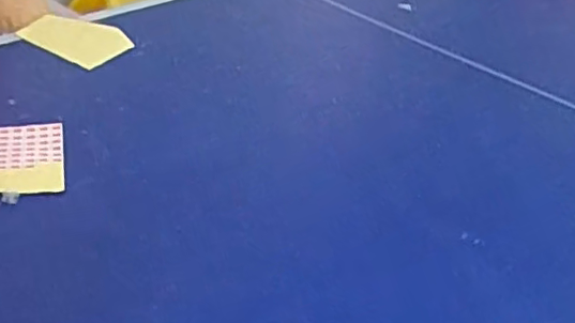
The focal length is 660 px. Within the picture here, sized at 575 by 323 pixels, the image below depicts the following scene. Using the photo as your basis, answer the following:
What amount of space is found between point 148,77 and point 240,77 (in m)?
0.10

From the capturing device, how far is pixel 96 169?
1.892 ft

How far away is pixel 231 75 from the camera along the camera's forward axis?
75.2 cm

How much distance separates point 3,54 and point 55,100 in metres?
0.10

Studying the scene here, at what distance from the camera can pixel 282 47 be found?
2.599 ft

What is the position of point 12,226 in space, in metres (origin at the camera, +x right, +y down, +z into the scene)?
(-0.219, 0.052, 0.504)

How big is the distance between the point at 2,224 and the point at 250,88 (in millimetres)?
318

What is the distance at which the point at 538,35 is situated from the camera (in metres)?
1.05

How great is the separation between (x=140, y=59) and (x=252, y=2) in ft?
0.71

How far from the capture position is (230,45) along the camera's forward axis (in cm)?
79.9

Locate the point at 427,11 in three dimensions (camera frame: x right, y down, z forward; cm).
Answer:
(21.0, -23.2, 106.9)

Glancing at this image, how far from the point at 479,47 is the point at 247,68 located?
404mm

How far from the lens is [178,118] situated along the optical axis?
65.3cm

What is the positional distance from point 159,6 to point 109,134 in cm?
30.2

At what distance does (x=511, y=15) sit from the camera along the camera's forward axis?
1101 mm

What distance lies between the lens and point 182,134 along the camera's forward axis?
629 mm

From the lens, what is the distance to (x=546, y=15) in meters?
1.11

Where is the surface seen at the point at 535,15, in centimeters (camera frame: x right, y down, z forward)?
(37.8, -22.8, 110.7)
